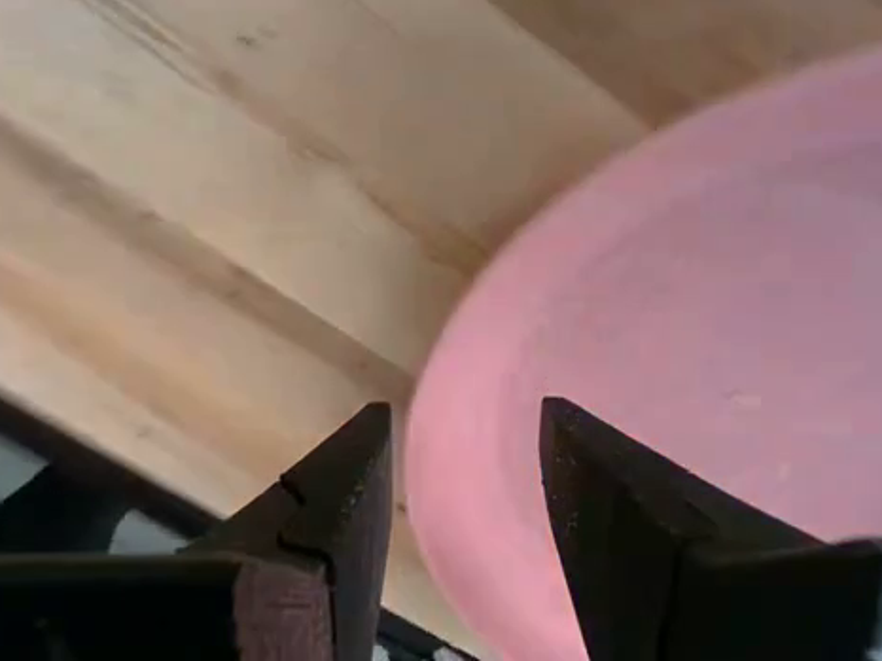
What is the separation between the fingertips and the light pink plate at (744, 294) in inches? Answer in JSON.
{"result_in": 3.1}
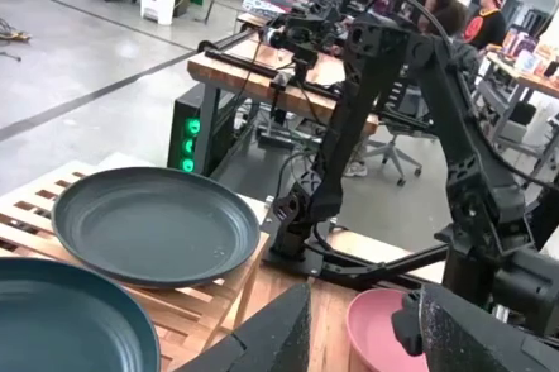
What is the separation between the fingertips and the black plate at (152, 223) in inches? Answer in JSON.
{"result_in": 14.9}
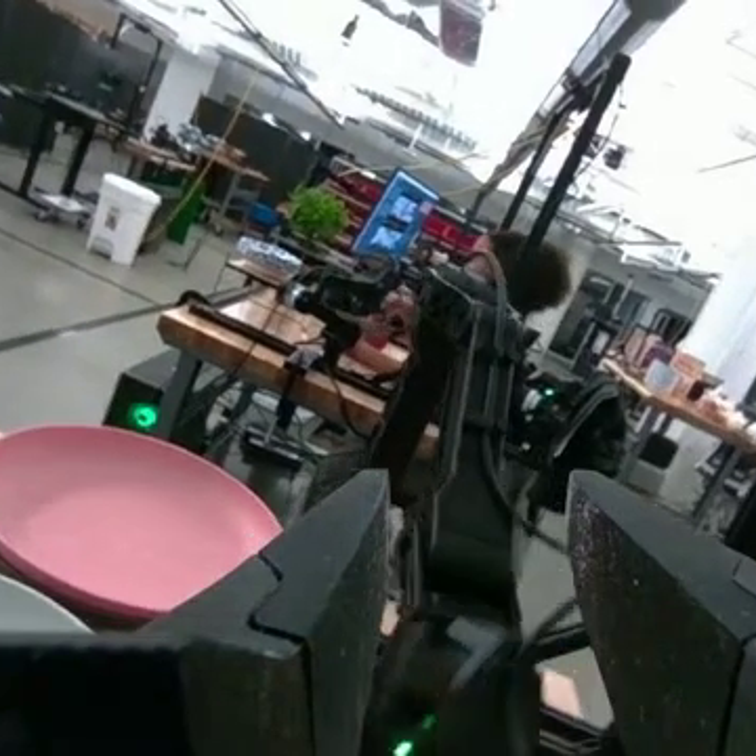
What is the separation between the fingertips and the pink plate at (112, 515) in inches? Answer in JSON.
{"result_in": 16.4}
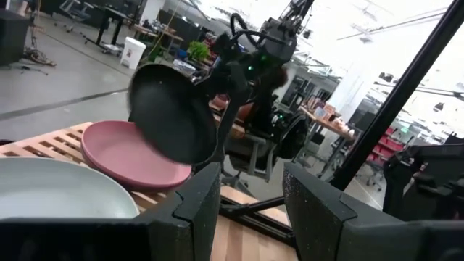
What is the separation between the fingertips and the hot pink plate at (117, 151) in inches? Answer in JSON.
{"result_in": 15.6}
